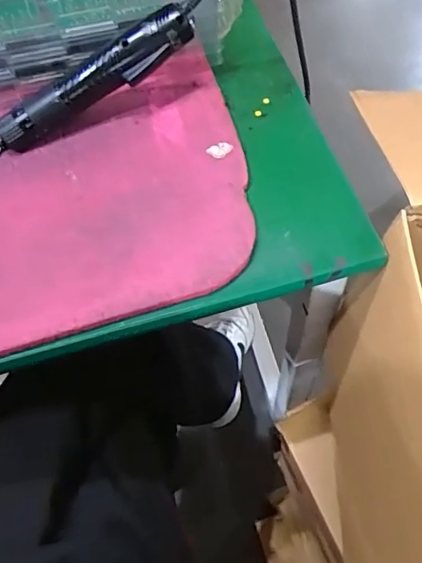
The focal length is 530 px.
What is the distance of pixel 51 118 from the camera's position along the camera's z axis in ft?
1.585

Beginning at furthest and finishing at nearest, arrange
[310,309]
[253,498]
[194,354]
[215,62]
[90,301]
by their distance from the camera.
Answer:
1. [253,498]
2. [194,354]
3. [310,309]
4. [215,62]
5. [90,301]

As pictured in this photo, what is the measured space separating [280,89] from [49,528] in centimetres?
46.4

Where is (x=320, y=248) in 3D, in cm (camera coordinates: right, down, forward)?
(9.2, -2.8, 43.7)

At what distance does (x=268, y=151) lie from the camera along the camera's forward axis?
19.94 inches

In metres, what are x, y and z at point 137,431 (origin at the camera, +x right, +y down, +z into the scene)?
(-0.097, 0.201, 0.783)

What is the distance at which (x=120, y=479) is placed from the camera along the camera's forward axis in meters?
0.582

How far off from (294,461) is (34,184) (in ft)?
1.383

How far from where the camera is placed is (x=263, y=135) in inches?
20.27

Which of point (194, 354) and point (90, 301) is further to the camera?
point (194, 354)

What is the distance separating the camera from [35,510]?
545mm

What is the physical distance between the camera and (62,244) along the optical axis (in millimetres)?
444

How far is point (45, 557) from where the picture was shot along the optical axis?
1.613 ft

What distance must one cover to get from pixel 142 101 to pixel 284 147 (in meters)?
0.151

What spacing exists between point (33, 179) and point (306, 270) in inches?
9.83

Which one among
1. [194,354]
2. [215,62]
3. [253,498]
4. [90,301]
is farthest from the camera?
[253,498]

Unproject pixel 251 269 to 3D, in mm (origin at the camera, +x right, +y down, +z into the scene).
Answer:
(33, -10, 432)

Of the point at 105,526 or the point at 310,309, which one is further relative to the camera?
the point at 310,309

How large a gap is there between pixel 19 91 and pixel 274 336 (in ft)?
2.827

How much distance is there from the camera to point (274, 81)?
54.0 cm

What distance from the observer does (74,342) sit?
16.36 inches

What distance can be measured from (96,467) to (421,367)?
0.353 metres

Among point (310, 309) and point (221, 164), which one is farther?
point (310, 309)
